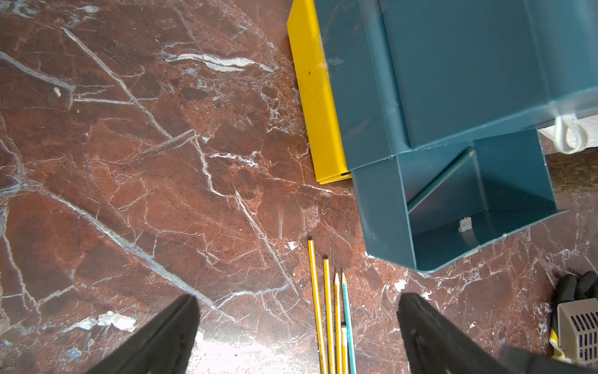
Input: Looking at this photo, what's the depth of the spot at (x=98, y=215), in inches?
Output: 8.1 inches
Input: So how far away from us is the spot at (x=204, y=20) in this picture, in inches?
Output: 10.1 inches
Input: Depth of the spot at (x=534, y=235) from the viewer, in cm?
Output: 41.6 centimeters
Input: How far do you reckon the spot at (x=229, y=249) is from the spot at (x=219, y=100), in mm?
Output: 165 millimeters
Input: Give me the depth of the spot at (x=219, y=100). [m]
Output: 0.252 meters
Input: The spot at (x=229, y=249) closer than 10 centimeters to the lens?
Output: nope
